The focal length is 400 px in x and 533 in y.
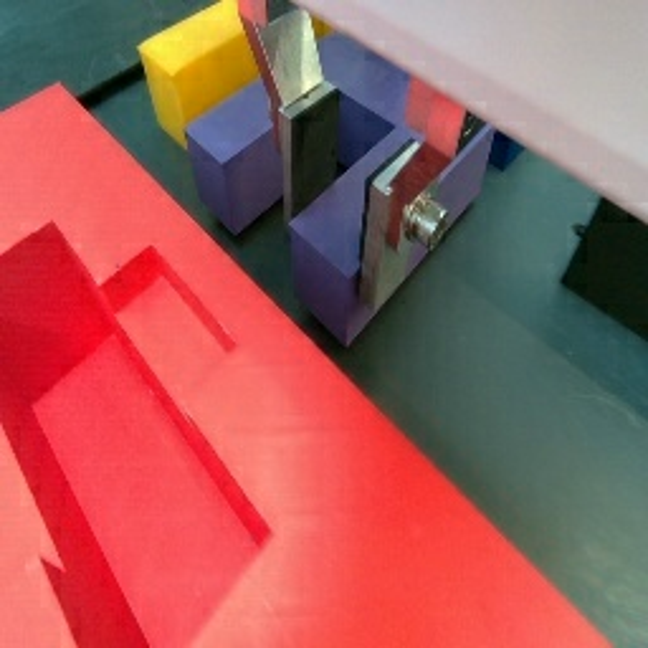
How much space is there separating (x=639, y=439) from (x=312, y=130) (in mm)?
142

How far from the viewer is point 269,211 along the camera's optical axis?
0.664 feet

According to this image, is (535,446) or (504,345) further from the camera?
(504,345)

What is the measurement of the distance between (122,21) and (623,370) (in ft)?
1.048

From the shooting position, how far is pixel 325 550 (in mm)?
75

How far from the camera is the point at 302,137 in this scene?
14.1 cm

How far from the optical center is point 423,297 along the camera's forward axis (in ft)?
0.568

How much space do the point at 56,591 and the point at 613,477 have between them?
0.162 metres

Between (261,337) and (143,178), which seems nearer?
(261,337)

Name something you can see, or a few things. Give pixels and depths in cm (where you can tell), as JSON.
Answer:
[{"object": "board", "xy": [178, 431]}, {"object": "yellow bar", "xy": [188, 64], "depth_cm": 20.7}]

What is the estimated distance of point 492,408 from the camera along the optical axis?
0.147 metres

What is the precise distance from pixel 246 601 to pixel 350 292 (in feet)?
0.297

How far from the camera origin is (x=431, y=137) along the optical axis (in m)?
0.101

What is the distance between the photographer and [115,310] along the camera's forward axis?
116 mm

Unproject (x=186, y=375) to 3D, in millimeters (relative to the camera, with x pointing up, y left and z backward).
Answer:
(-10, 35, -105)

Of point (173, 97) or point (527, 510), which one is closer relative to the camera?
point (527, 510)

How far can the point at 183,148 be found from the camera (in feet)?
0.766

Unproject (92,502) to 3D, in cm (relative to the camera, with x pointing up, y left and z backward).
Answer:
(-4.3, 7.3, -12.9)
